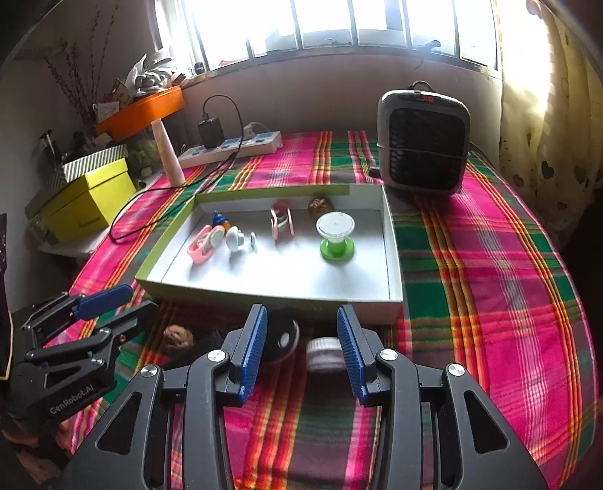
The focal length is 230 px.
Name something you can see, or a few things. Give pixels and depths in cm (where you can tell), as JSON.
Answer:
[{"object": "walnut", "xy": [177, 338], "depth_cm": 15.3}, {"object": "shallow white box", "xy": [388, 241]}, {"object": "grey heater", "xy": [424, 145], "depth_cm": 21.9}, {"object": "black remote", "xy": [283, 337], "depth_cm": 14.6}, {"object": "orange tray", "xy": [143, 109], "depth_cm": 39.0}, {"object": "green-and-white spool", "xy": [335, 236], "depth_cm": 19.4}]

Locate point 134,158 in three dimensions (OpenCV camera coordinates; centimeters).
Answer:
(-46.6, -26.7, 49.3)

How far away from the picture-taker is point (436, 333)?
5.90 inches

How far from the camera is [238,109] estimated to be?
0.54 metres

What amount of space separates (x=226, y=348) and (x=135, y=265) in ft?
0.88

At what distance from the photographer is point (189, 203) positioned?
0.895 ft

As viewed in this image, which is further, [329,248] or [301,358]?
[329,248]

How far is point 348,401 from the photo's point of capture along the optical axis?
5.12 inches

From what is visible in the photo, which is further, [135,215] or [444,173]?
[135,215]

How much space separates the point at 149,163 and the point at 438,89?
792 mm

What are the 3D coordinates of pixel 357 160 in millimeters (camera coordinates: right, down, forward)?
(98, -157, 364)

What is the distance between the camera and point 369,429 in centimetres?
11.3

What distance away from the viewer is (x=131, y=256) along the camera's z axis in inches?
10.94

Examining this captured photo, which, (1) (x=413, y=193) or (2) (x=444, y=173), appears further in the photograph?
(1) (x=413, y=193)

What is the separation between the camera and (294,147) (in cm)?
44.3

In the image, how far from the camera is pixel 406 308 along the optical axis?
0.17m

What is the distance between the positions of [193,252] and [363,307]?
17.8 centimetres

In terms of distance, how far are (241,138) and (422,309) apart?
0.44 meters
